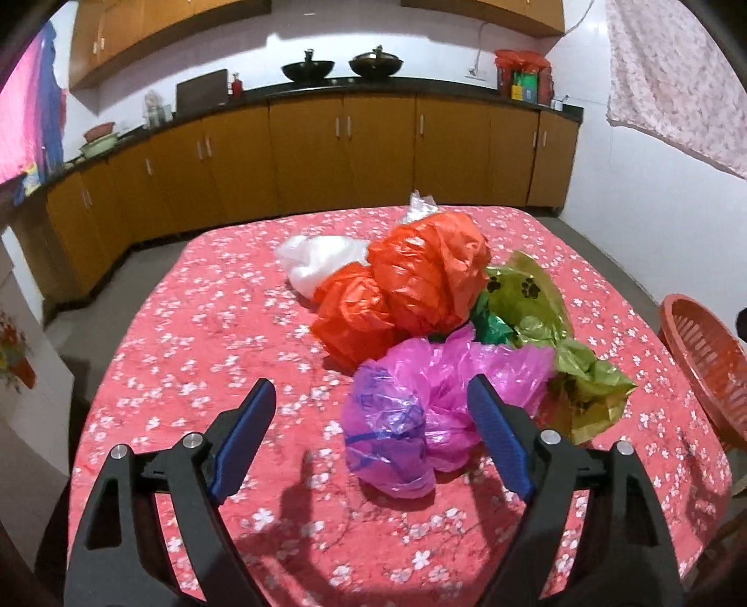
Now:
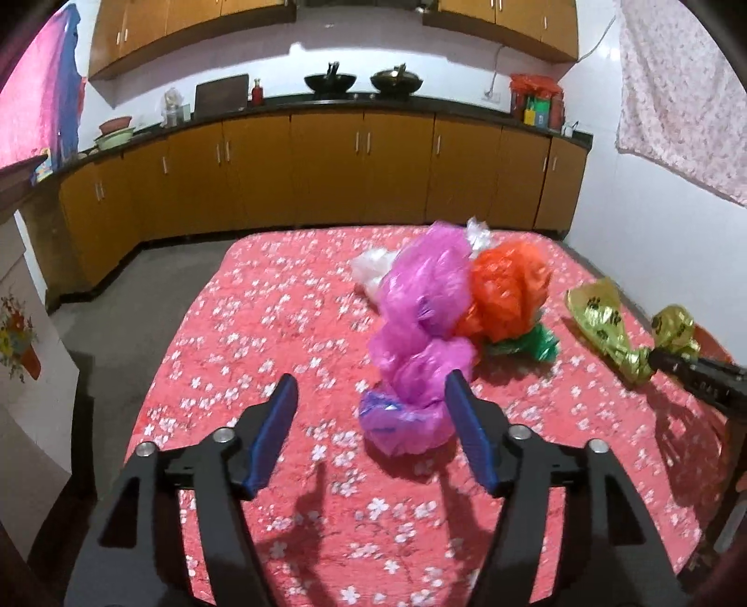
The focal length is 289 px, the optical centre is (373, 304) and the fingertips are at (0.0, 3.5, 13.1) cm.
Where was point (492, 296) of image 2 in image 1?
[398, 281]
